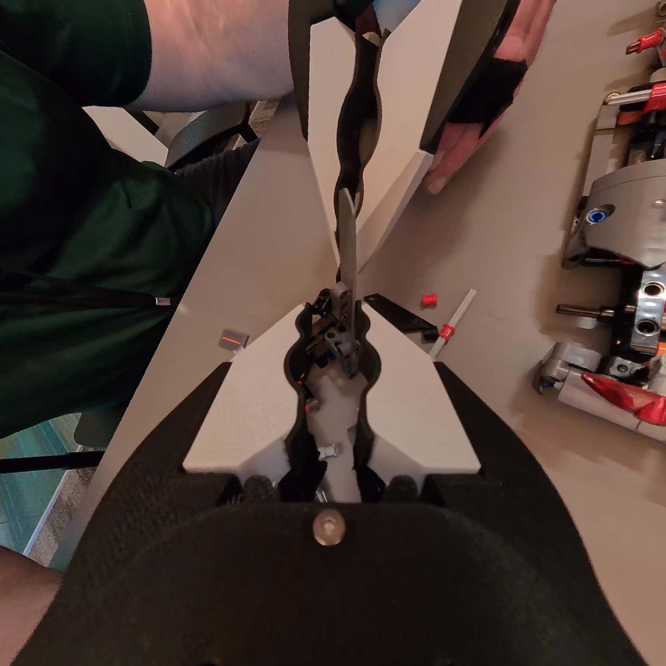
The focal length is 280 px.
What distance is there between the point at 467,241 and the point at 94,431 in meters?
0.53

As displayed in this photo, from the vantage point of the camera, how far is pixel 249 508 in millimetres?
52

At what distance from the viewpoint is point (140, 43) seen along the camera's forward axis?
259 mm

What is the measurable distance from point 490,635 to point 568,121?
0.25 m

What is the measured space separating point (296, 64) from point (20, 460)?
2.564ft

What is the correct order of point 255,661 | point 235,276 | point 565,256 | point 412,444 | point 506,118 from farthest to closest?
point 235,276, point 506,118, point 565,256, point 412,444, point 255,661

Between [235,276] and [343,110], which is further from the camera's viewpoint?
[235,276]

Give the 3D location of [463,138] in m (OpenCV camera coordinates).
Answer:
(0.061, -0.091, 0.132)

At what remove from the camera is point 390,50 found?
10.2cm

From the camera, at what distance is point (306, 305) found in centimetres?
12.9

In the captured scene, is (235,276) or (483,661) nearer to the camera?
(483,661)

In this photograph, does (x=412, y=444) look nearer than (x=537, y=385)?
Yes

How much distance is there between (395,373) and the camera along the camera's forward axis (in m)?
0.09

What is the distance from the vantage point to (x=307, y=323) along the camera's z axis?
122 mm

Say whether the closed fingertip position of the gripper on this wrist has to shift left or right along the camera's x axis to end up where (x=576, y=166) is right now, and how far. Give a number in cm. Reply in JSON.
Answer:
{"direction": "right", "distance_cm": 14.3}

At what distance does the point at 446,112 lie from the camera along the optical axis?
0.10 m

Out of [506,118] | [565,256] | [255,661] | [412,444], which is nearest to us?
[255,661]

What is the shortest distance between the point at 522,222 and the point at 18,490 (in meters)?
2.94

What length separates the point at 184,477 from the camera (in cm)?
6.1

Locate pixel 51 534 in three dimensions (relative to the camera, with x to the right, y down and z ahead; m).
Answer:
(-1.526, 1.091, 1.516)

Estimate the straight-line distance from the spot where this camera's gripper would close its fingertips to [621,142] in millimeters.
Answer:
185

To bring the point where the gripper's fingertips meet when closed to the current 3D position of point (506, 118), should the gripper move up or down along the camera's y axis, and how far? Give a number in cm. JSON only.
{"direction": "up", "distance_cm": 13.4}

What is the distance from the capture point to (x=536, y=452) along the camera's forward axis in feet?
0.44

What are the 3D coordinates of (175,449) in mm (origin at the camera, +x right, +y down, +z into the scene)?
(-37, 28, 66)

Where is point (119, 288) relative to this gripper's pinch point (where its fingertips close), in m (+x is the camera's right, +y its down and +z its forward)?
(-0.221, -0.032, 0.137)

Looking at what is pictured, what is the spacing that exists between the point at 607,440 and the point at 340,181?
0.553 feet

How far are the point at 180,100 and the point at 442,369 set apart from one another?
401 millimetres
